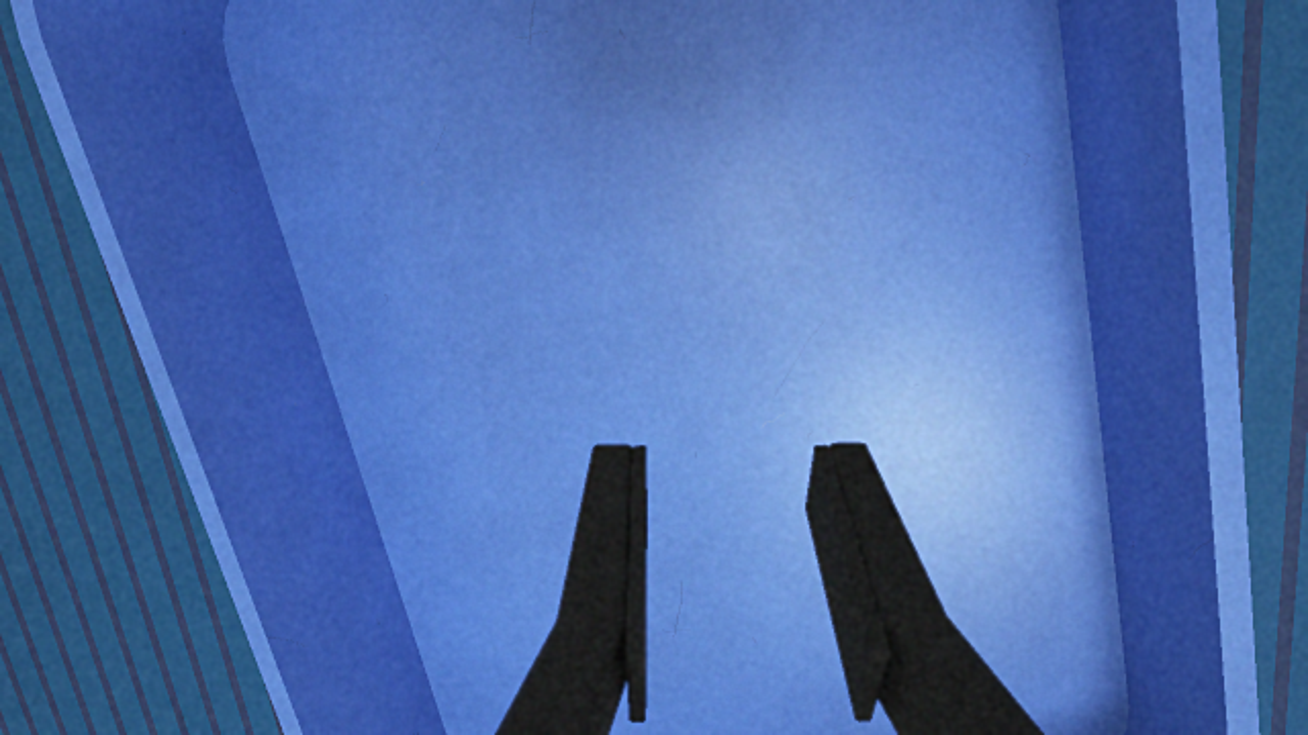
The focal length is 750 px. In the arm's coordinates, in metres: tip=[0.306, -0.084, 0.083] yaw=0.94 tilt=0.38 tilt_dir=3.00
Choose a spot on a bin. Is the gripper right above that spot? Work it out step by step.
Bin: at (699, 301)
Spot straight below the gripper: (765, 315)
Gap right in the picture ~ -0.019 m
Gap up in the picture ~ 0.004 m
Picture right, in the arm's axes = (cos(yaw), sin(yaw)) = (cos(0.94), sin(0.94)) = (0.590, 0.808)
Picture up, in the arm's axes = (-sin(yaw), cos(yaw)) = (-0.808, 0.590)
Move = gap right * picture right + gap up * picture up = -0.019 * (0.590, 0.808) + 0.004 * (-0.808, 0.590) = (-0.014, -0.013) m
Goal = tip + move = (0.306, -0.084) + (-0.014, -0.013) = (0.292, -0.097) m
Distance to move = sqrt((-0.014)**2 + (-0.013)**2) = 0.019 m
Lined up (within 0.02 m)? 0.019 < 0.02, so yes
